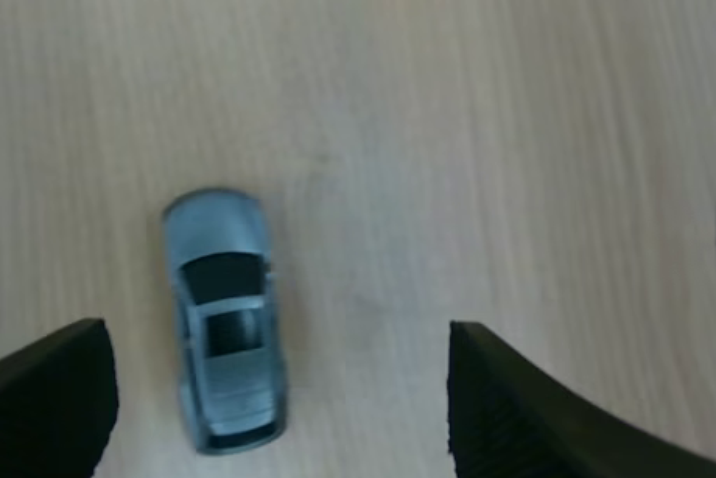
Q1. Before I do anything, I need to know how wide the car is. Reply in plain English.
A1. Somewhere near 2.5 cm.

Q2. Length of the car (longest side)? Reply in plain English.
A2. Somewhere around 6.7 cm.

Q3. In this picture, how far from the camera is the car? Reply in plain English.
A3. Depth: 14.7 cm.

